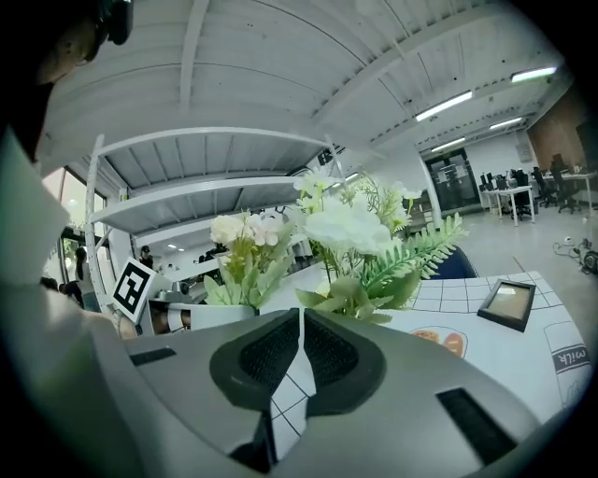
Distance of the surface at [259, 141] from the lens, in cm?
100
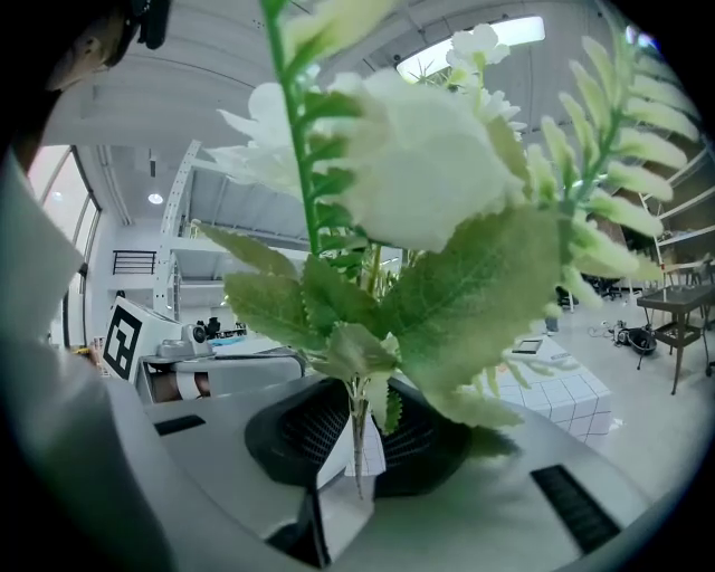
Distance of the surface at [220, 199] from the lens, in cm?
80
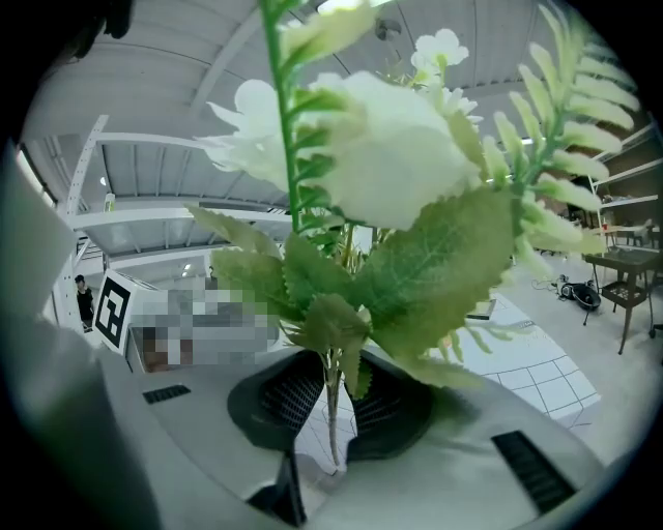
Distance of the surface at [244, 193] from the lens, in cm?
123
